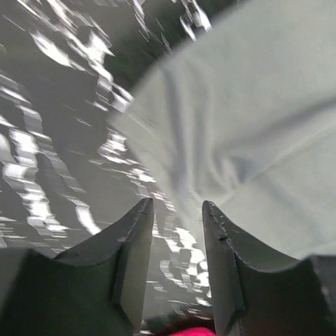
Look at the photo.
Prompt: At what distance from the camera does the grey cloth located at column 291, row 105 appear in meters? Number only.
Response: 0.224

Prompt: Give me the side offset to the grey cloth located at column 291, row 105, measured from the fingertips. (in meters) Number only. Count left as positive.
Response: -0.093

